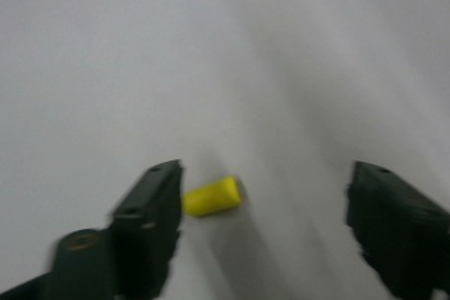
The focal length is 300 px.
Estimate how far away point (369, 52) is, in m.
0.15
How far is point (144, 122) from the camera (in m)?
0.14
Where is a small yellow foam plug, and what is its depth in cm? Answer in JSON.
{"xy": [213, 198], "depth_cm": 12.3}
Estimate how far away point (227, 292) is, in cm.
12.5
